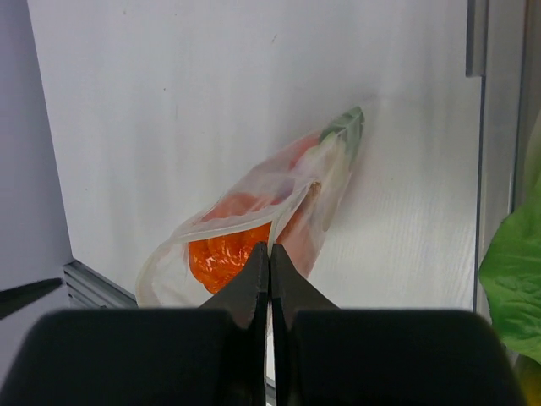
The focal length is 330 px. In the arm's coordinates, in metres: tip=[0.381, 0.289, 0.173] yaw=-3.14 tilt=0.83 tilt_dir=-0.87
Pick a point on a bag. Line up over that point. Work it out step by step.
Bag: at (284, 203)
Going straight down, the gripper lands at: (382, 186)
Error right in the image ~ -0.010 m
Error up in the image ~ 0.014 m (measured in the arm's xy plane; from this camera angle, the point appears below the landing spot)
Image right, in the arm's axes = (cos(yaw), sin(yaw)) = (cos(-3.14), sin(-3.14)) = (-1.000, -0.002)
Image up, in the arm's axes = (-sin(yaw), cos(yaw)) = (0.002, -1.000)
Move = error right * image right + error up * image up = -0.010 * (-1.000, -0.002) + 0.014 * (0.002, -1.000) = (0.010, -0.014) m
Target = tip + move = (0.381, 0.289) + (0.010, -0.014) = (0.391, 0.275) m
Length of the move = sqrt(0.010**2 + (-0.014)**2) = 0.017 m
Already lined up (within 0.02 m)? 0.017 < 0.02, so yes
